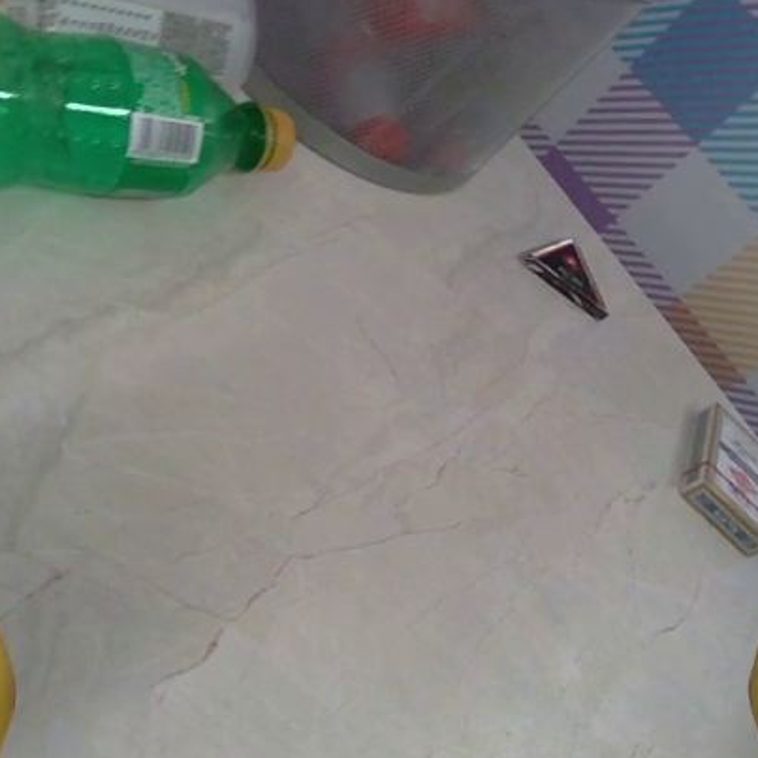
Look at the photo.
[request] Destination is the small box at <730, 480>. Moving the green bottle there: closer to the camera or farther from the camera?
[reply] Farther
[request] Which horizontal direction does the green bottle take toward the red triangle in this image, right or left?
[reply] Right
[request] to avoid bumping into the small box at <730, 480>, should the gripper go left or right?
[reply] Left
[request] Does moving the red triangle to where the green bottle is mean moving it farther from the camera or closer to the camera?
[reply] Closer
[request] Considering only down and up in the image, which one brings the gripper closer to the green bottle?
[reply] Up
[request] Judging by the image, which way, down or up, should the small box at <730, 480> go to reach the red triangle?
[reply] Up
